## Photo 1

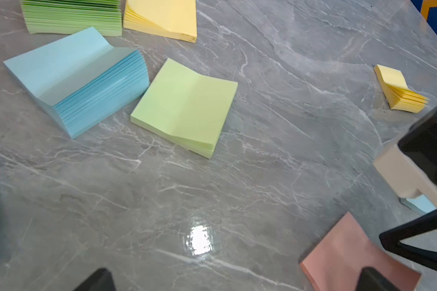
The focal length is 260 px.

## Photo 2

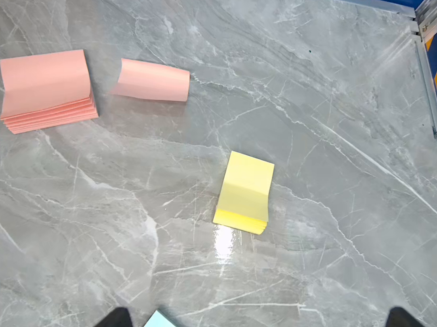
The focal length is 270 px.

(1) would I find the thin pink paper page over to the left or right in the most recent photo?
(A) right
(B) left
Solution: B
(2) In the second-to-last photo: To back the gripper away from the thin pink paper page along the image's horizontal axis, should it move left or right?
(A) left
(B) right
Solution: A
